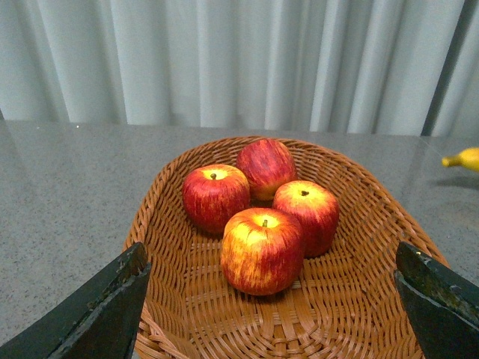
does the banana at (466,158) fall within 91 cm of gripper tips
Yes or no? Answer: yes
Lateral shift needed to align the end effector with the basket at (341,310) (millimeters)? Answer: right: 75 mm
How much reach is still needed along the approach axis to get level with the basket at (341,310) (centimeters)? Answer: about 8.1 cm
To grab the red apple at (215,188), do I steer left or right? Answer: left
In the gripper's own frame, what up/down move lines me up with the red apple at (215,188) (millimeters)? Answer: down: 81 mm
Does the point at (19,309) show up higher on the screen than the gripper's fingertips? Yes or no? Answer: no
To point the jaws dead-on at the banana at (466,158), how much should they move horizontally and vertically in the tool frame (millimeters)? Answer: right: 308 mm, down: 107 mm
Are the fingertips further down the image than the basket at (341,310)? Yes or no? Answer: no
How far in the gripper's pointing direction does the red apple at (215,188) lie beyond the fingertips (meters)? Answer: about 0.173 m
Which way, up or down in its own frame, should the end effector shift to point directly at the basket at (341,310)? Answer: down
